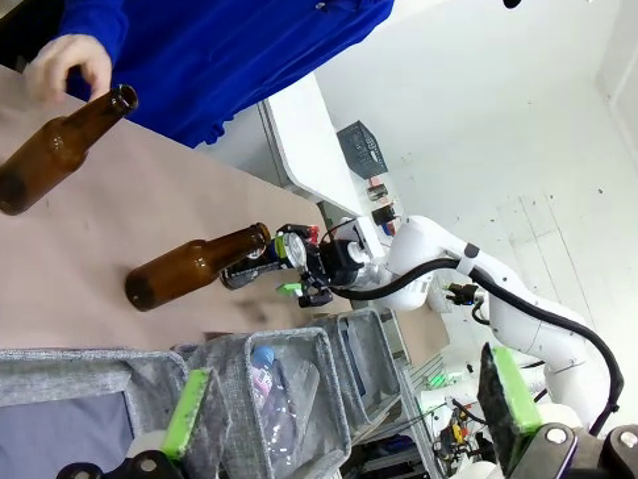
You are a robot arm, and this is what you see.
Depth comparison of the surface at (136, 404) and the surface at (421, 471): the farther is the surface at (421, 471).
In this image, the depth of the surface at (343, 413) is roughly 0.762 m.
Checking the surface at (561, 55) against the surface at (255, 88), the one with less depth is the surface at (255, 88).
